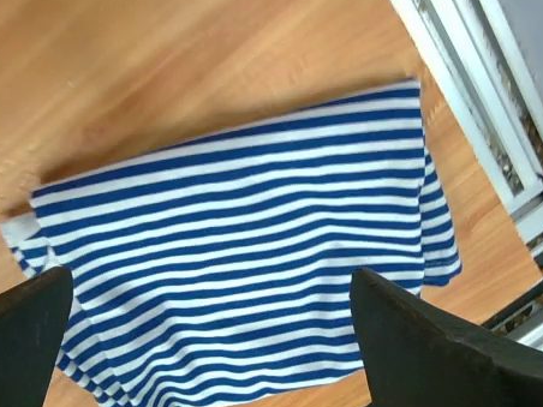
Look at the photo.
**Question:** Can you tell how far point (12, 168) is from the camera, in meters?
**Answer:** It's 0.210m away.

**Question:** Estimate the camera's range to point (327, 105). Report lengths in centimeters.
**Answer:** It's about 22.6cm away.

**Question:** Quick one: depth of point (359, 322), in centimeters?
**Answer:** Its depth is about 14.0cm.

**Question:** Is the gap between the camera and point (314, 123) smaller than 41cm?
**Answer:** Yes

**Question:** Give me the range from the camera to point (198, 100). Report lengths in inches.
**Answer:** It's roughly 8.7in from the lens.

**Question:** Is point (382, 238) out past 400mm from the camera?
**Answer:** No

